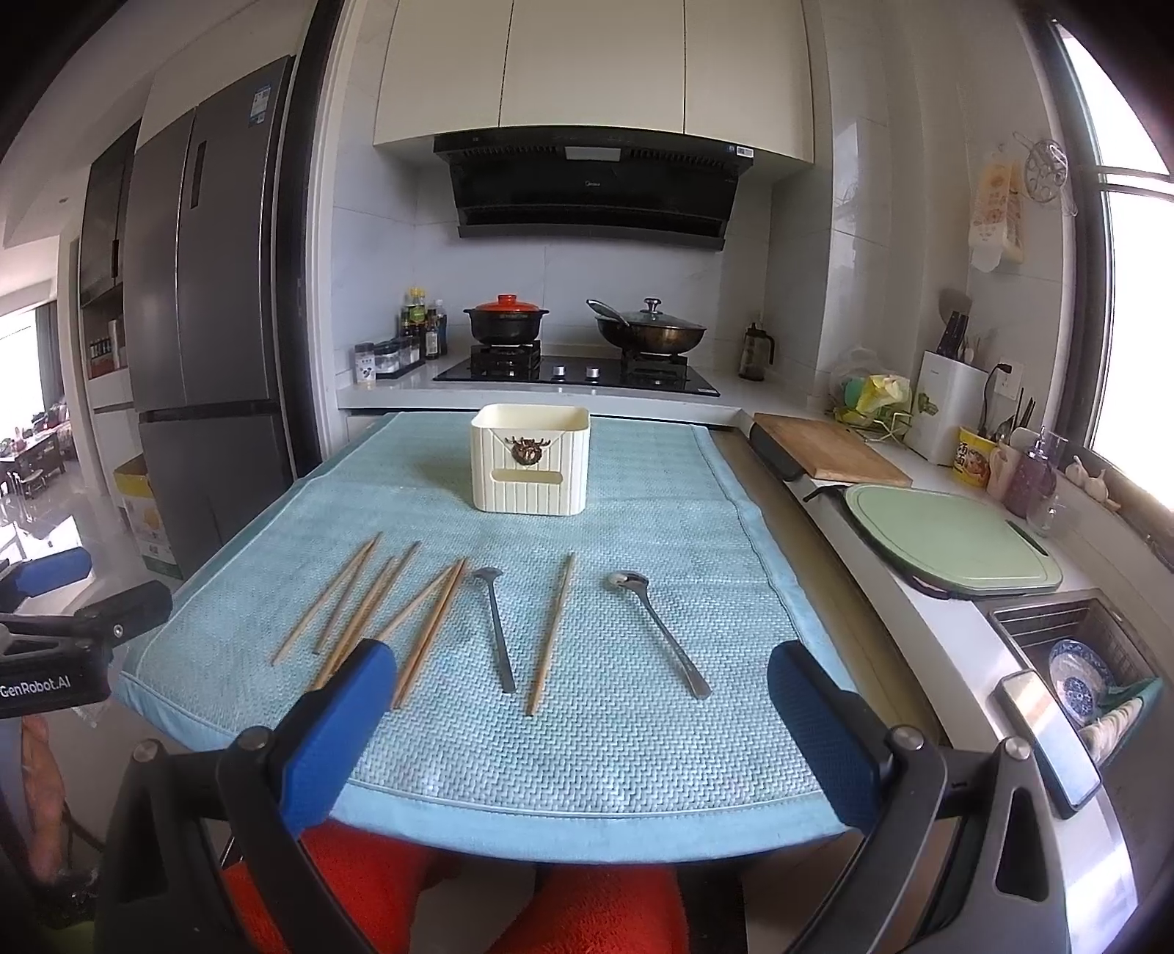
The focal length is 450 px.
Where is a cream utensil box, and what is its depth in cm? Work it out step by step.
Position in the image: (527, 448)
Opposite edges: (472, 457), (587, 461)
Apparent span = √((587 − 472)² + (461 − 457)²) = 115 px
True span ≈ 15.5 cm
Depth = focal length × true span / apparent span = 450 × 15.5 / 115 = 60.7 cm
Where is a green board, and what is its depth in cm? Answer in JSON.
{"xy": [960, 544], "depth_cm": 45.2}
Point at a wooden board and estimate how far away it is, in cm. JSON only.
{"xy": [825, 448], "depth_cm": 72.5}
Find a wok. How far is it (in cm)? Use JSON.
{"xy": [646, 332], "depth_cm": 111.9}
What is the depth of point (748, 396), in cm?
114.2
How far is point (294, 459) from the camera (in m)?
1.060
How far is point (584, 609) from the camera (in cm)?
46.1
